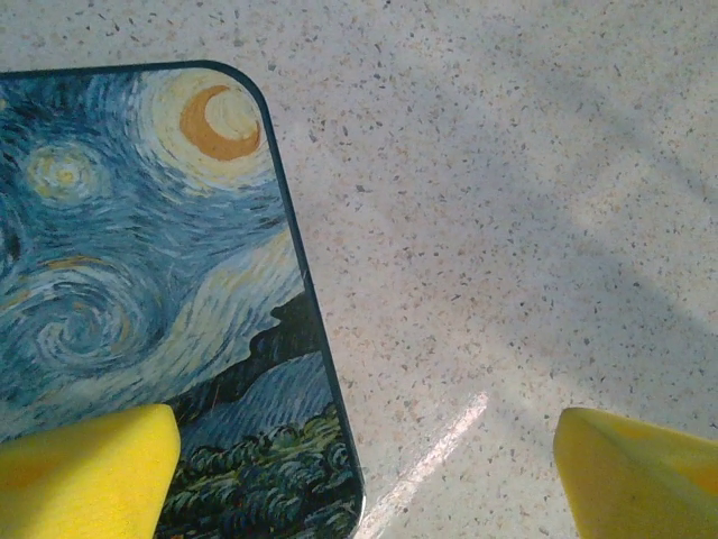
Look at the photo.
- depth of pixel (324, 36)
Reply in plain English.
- From the viewpoint of this photo, pixel (324, 36) is 20.7cm away.
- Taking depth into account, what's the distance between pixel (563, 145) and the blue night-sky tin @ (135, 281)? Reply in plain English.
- distance from pixel (563, 145) to the blue night-sky tin @ (135, 281) is roughly 23.2cm
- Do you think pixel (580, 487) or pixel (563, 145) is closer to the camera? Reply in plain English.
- Of pixel (580, 487) and pixel (563, 145), the one in front from the camera's view is pixel (580, 487).
